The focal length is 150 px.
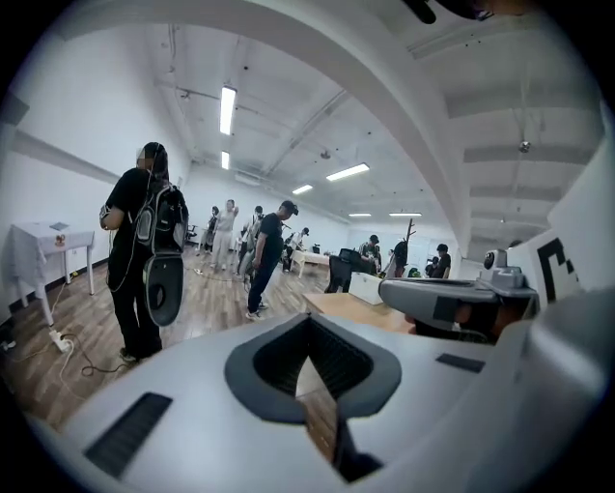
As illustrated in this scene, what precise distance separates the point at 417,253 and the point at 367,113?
497.9 centimetres

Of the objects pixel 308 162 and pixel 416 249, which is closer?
pixel 308 162

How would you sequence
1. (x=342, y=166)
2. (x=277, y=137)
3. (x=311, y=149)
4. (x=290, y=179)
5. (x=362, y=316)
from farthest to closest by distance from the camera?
(x=290, y=179) > (x=342, y=166) > (x=311, y=149) > (x=277, y=137) > (x=362, y=316)

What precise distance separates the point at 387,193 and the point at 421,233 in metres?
2.006

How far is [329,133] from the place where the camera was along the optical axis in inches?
103.82

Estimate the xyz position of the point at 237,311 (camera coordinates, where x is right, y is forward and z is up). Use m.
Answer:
(-0.963, 1.789, -0.900)

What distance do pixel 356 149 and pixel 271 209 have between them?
12.228 feet

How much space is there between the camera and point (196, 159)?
12.278 feet

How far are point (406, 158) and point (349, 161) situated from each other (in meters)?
1.471

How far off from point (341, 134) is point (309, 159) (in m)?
1.386

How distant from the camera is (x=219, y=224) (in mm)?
3064

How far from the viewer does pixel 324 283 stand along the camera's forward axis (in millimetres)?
4267

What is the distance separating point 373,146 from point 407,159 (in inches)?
36.06

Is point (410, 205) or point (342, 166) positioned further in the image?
point (410, 205)

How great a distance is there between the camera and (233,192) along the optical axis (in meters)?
4.798

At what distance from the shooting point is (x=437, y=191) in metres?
1.376

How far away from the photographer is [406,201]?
4.738m

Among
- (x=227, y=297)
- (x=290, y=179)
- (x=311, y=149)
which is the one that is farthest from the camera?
(x=290, y=179)

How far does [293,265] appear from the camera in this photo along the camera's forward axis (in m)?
5.316

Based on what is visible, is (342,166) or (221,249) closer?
(221,249)

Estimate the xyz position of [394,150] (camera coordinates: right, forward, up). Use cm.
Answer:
(192.4, 256.3, 211.5)

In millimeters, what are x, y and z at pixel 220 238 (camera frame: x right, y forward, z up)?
(-2034, 3103, 185)

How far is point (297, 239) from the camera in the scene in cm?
471.7
